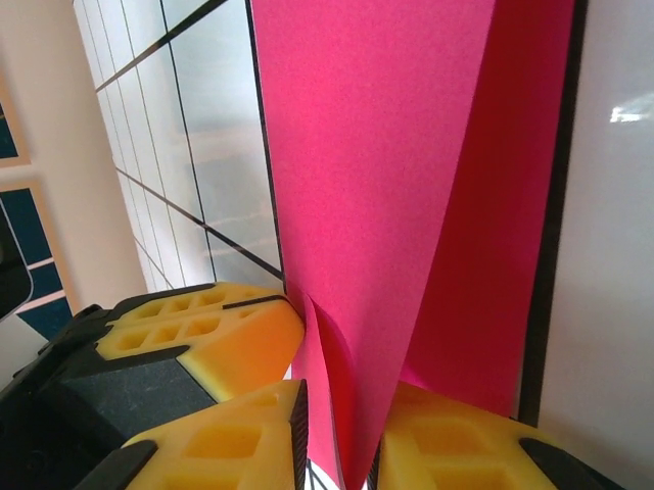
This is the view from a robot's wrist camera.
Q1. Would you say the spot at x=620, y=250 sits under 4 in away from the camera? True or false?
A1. True.

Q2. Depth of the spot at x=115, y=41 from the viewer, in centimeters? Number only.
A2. 32.2

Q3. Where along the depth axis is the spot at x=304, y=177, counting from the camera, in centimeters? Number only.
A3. 11.9

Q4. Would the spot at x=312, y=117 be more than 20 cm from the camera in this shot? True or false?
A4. False.

